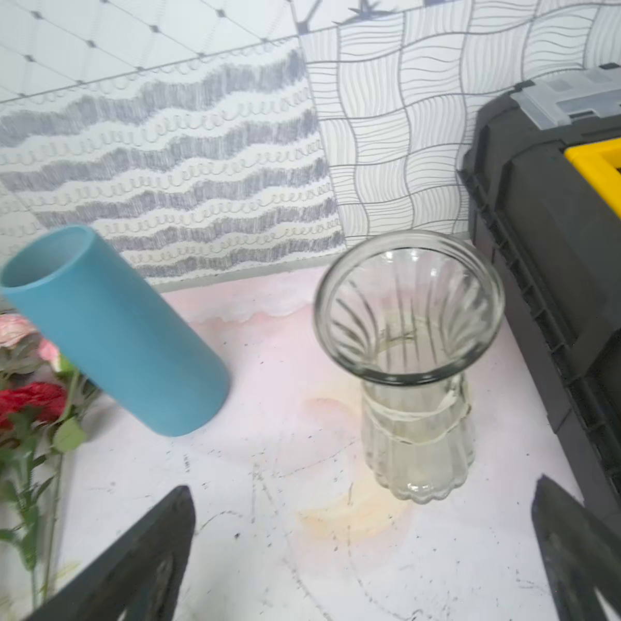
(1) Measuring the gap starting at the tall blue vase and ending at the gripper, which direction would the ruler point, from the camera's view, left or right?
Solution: right
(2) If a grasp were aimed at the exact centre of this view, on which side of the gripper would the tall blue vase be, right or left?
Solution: left
